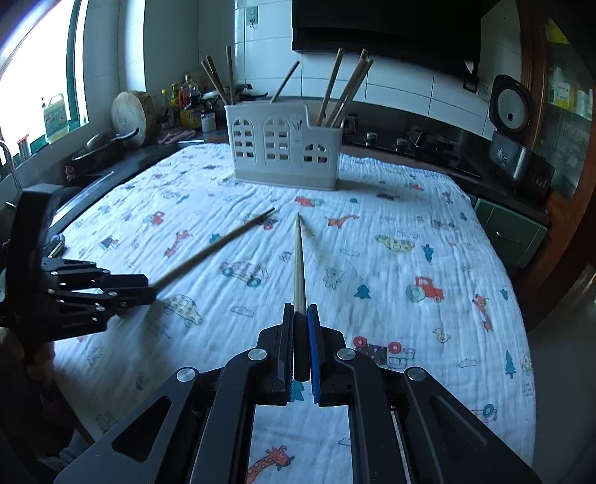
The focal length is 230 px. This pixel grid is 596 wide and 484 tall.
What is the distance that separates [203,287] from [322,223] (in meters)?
0.164

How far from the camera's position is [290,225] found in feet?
0.943

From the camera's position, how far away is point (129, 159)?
0.676 meters

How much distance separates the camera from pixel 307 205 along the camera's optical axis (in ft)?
1.092

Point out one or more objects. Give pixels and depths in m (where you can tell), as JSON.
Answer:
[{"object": "gas hob", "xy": [410, 139]}, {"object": "white slotted utensil holder", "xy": [285, 147], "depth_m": 0.336}, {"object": "rice cooker", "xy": [512, 126]}, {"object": "round chopping board", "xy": [132, 115], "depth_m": 0.673}, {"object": "dark chopstick", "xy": [220, 245], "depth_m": 0.259}, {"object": "pale chopstick", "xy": [298, 257]}]

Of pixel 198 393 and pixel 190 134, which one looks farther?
pixel 190 134

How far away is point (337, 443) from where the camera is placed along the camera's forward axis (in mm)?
112

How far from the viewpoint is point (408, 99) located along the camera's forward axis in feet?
2.748

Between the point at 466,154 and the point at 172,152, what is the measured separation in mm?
1335

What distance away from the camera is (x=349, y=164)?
0.473 m

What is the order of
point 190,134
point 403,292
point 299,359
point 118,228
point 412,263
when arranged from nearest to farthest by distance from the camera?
point 299,359 < point 403,292 < point 412,263 < point 118,228 < point 190,134

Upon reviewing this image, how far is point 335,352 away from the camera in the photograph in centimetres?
8.2

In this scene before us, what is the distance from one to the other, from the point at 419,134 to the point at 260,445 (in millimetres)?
962

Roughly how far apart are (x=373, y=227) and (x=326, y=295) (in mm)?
130

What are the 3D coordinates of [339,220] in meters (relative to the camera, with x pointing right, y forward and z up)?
(0.056, 0.296, 0.043)

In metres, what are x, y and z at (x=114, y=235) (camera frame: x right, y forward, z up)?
(-0.290, 0.279, 0.029)

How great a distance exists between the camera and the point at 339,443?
11.1 centimetres

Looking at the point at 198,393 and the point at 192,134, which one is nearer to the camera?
the point at 198,393
